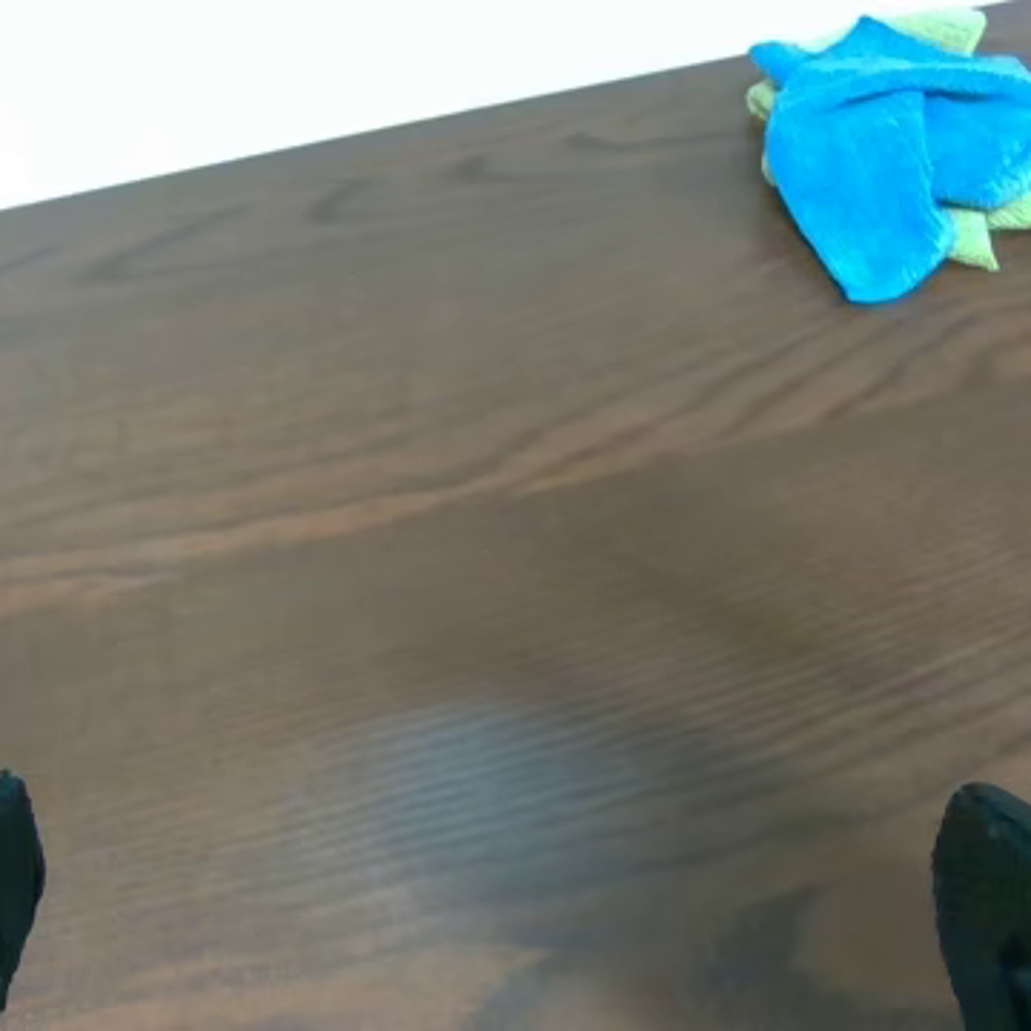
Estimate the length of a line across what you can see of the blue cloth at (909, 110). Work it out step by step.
Actual size ≈ 12.8 cm
Edge pixels: (785, 205), (979, 58)
Apparent size = sqrt((979 - 785)^2 + (205 - 58)^2) = 243 px
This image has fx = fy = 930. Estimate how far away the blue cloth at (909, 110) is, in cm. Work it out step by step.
Distance from the camera = focal length * actual size / apparent size = 930 * 12.8 / 243 = 49.0 cm
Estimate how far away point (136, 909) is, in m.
0.295
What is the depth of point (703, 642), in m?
0.338
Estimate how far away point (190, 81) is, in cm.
58.7
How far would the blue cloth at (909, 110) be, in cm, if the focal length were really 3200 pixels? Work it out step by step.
Distance from the camera = focal length * actual size / apparent size = 3200 * 12.8 / 243 = 168.6 cm
